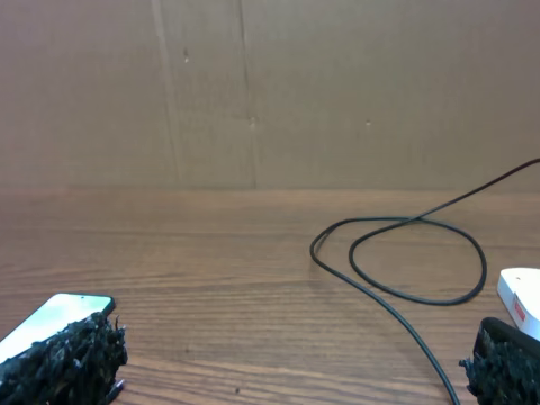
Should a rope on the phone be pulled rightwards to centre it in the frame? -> Yes
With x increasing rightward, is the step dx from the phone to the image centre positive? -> Yes
